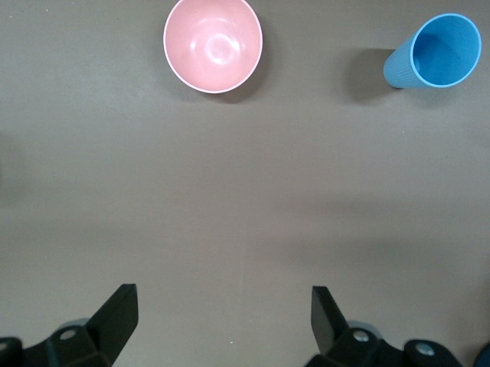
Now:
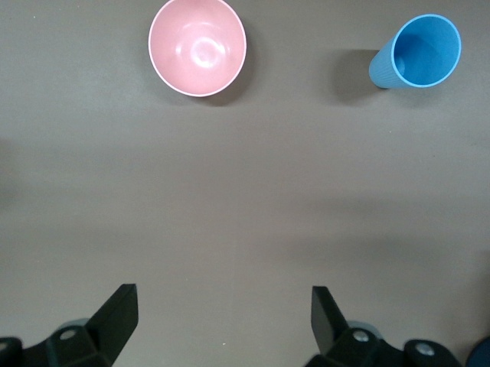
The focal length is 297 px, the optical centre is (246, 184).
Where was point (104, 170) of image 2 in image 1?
[114, 165]
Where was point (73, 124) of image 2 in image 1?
[84, 119]
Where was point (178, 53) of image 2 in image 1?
[192, 48]
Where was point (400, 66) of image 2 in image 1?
[416, 66]
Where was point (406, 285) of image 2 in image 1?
[415, 286]
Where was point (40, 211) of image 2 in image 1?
[49, 206]
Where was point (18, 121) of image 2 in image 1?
[29, 115]
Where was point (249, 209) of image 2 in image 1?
[260, 207]
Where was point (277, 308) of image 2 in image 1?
[285, 307]
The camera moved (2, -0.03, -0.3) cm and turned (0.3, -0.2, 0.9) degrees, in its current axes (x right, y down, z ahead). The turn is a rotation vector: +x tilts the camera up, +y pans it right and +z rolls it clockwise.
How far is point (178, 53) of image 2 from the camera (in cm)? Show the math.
Match in image 1: (192, 48)
Lens distortion: small
Corrected for the turn = (192, 48) rotated by (-0.3, 0.2, -0.9) degrees = (191, 51)
Parallax in x = 191 - 178 = 13 px
Pixels from centre = 191 - 246 = -55 px
Depth = (focal length · move right - pixels from centre · move ahead) / parallax = (297 · 2 - (-55) · (-0.3)) / 13 = (594 - 16.5) / 13 = 577.5 / 13 = 44.4 cm
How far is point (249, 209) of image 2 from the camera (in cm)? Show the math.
Match in image 1: (260, 207)
Lens distortion: small
Corrected for the turn = (260, 207) rotated by (-0.3, 0.2, -0.9) degrees = (261, 208)
Parallax in x = 261 - 249 = 12 px
Pixels from centre = 261 - 246 = 15 px
Depth = (focal length · move right - pixels from centre · move ahead) / parallax = (297 · 2 - 15 · (-0.3)) / 12 = (594 - (-4.5)) / 12 = 598.5 / 12 = 49.9 cm
